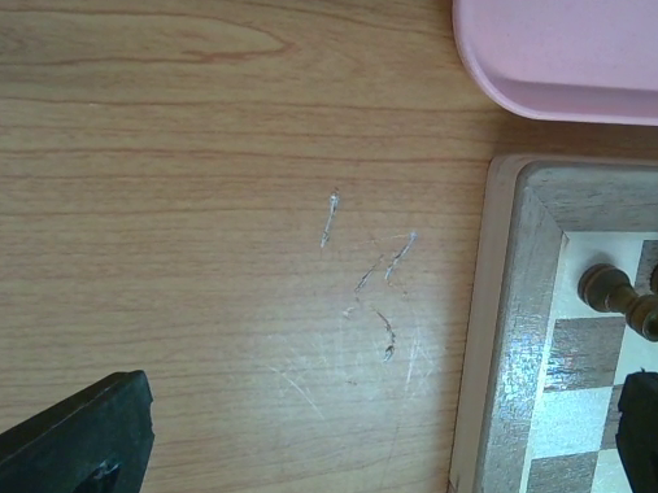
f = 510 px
* **left or right from the fingertips to the pink tray near (578, 30):** right
* **fingers to the pink tray near (578, 30) forward along the gripper's axis (millimetres):** 118
